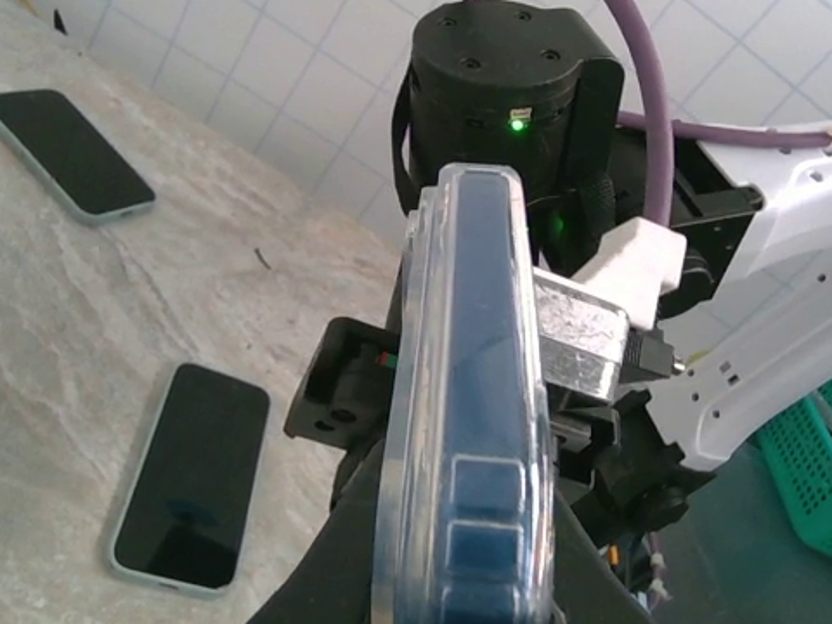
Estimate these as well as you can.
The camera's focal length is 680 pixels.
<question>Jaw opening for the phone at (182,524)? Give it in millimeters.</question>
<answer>That'd be about 68 millimeters.</answer>
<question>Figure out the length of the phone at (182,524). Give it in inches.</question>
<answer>I'd put the phone at (182,524) at 5.7 inches.</answer>
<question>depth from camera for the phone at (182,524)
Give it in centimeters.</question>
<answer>About 39.4 centimeters.</answer>
